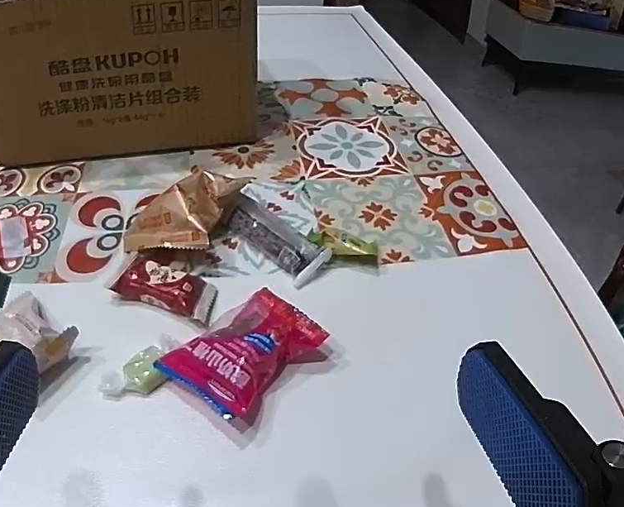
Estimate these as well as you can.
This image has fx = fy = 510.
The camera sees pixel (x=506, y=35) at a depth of 224.1 cm.
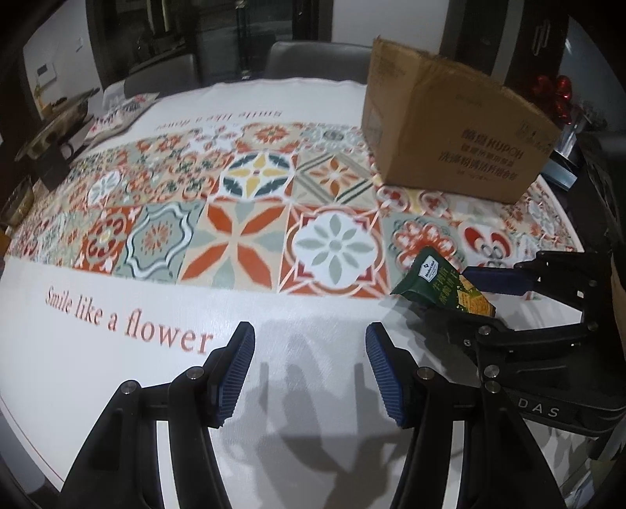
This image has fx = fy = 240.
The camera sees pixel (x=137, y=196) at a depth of 25.3 cm.
